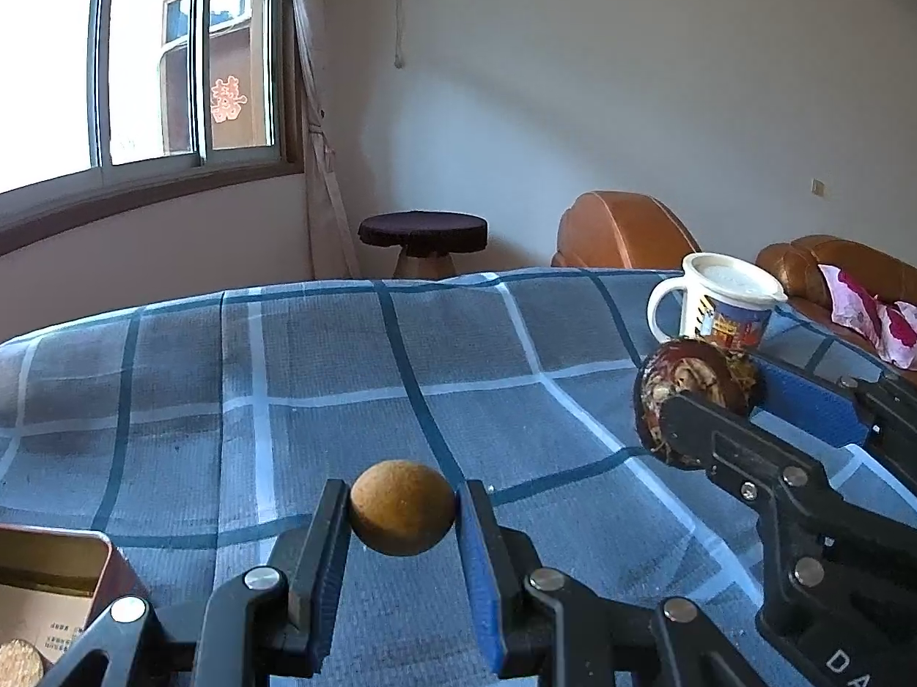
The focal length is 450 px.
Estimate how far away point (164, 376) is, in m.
0.298
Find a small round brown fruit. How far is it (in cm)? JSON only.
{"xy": [400, 504], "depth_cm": 10.5}
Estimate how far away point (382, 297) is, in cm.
35.9
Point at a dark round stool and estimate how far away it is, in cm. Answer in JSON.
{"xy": [429, 236], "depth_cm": 196.5}
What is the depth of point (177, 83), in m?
1.326
